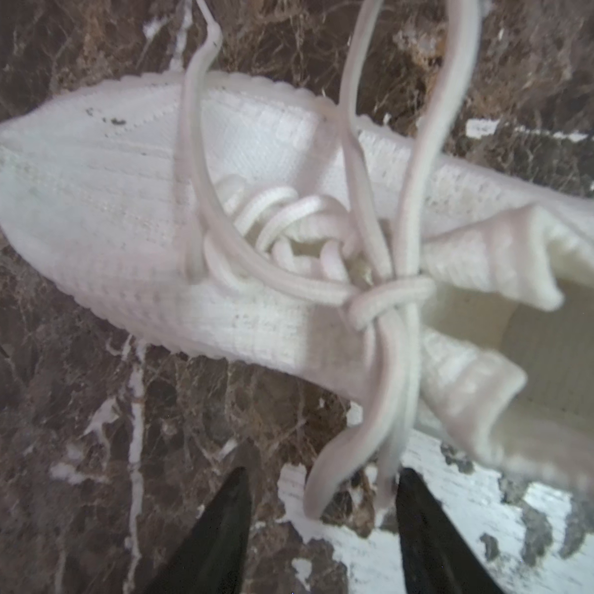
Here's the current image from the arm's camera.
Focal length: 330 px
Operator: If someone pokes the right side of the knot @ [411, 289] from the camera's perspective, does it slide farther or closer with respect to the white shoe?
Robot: Closer.
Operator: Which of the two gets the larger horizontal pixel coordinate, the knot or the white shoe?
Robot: The knot.
